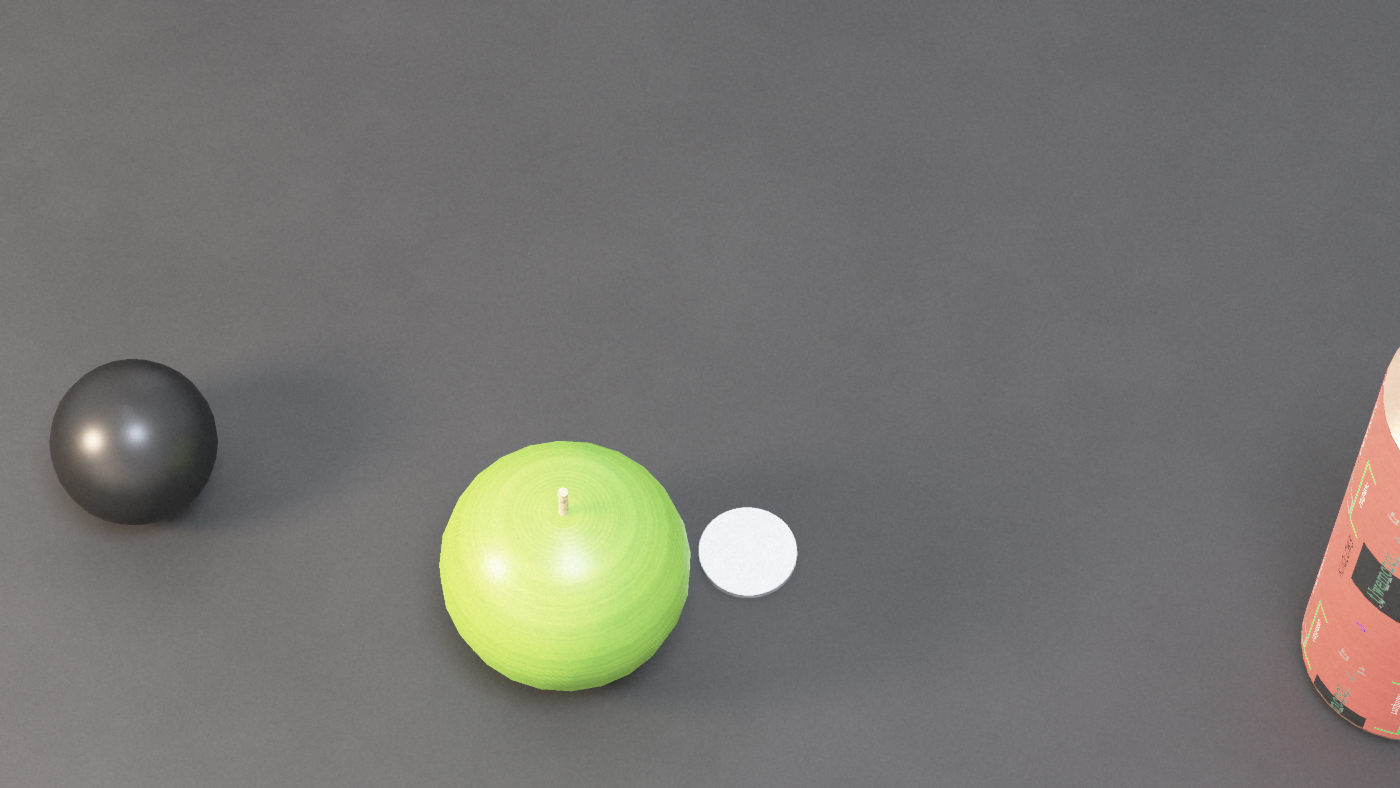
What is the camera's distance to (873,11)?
3.591ft

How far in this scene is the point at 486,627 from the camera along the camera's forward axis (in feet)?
3.129

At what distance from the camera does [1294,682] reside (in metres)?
0.994

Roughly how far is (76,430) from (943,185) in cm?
24.9

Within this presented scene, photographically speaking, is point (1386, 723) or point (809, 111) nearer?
point (1386, 723)

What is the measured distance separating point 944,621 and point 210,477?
7.70 inches

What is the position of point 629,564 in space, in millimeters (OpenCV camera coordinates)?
(-17, 42, 949)

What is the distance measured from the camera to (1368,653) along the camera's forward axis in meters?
0.951

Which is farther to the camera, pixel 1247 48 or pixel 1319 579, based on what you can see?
pixel 1247 48

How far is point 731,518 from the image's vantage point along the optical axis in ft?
3.321

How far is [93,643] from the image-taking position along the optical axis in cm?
99.4

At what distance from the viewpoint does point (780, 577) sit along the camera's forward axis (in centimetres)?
100.4

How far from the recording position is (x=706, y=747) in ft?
3.223

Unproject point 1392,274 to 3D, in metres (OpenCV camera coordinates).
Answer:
(0.188, -0.032, 1.054)

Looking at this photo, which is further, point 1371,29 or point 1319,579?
point 1371,29

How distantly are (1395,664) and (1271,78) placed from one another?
0.679 ft

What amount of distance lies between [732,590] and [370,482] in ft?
0.328

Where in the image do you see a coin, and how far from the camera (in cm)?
[747,552], 100.7 cm
